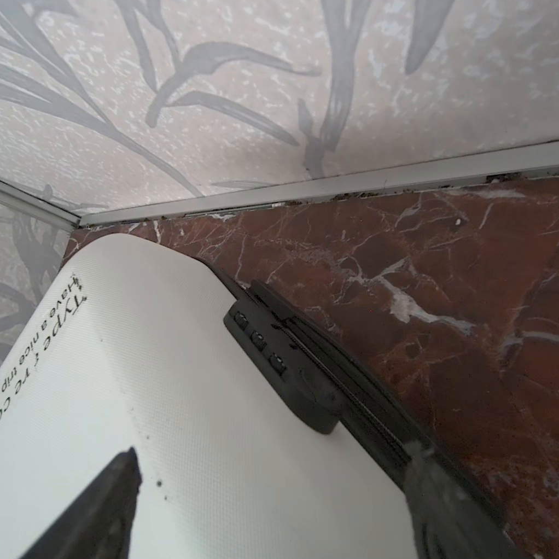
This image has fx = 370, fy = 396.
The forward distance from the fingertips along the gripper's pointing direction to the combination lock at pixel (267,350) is 8.3 cm.
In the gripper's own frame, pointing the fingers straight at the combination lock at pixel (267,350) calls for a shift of 0.2 cm right and 3.3 cm down.
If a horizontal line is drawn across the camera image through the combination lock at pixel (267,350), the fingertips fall below it.
